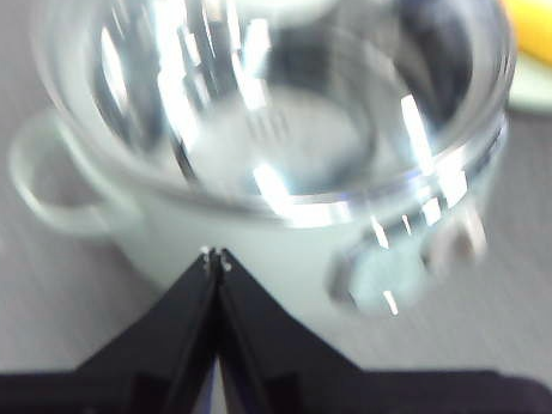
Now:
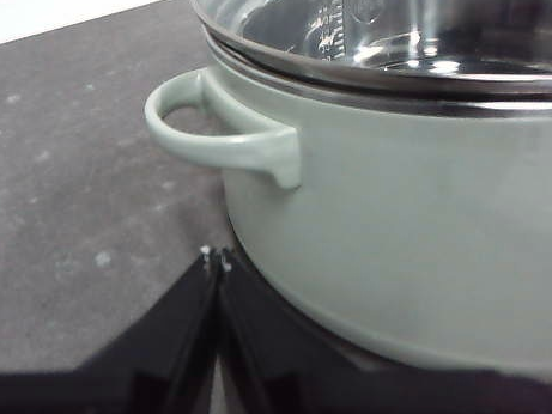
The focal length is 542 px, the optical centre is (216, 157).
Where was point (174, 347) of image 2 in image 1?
on the gripper
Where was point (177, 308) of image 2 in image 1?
on the gripper
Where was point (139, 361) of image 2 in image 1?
on the gripper
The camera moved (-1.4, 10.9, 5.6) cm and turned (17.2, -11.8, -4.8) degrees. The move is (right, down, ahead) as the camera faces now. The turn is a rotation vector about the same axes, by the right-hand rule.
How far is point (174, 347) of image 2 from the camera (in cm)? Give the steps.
Match in image 1: it moves with the camera, so can't triangulate
Depth ≈ 8.6 cm
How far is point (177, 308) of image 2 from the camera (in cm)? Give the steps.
Match in image 1: it moves with the camera, so can't triangulate
Depth ≈ 9.9 cm
